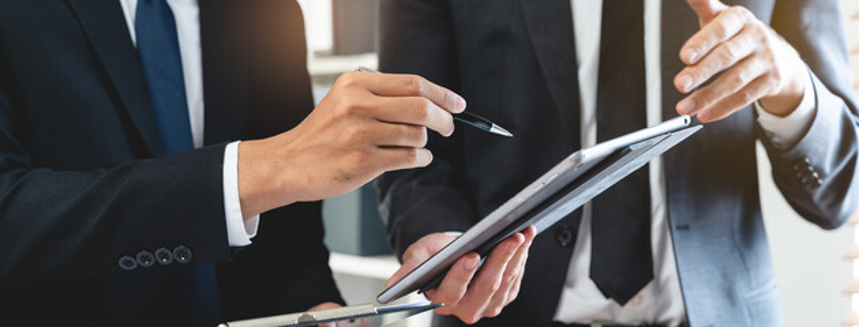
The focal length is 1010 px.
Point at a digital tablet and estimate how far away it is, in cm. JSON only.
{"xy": [548, 198], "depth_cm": 67.5}
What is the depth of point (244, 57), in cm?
100.9
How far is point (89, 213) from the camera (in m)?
0.751
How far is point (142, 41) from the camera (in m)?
0.907
